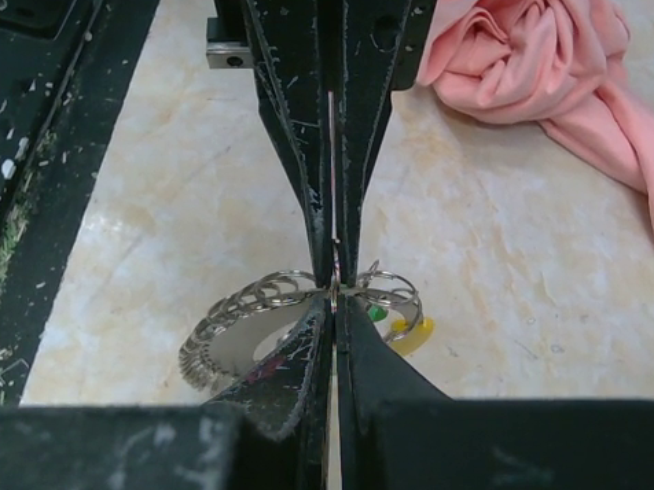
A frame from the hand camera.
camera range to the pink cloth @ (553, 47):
0.379 m
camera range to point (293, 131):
0.155 m
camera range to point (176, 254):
0.314 m
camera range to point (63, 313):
0.283 m
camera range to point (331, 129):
0.157 m
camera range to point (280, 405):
0.078 m
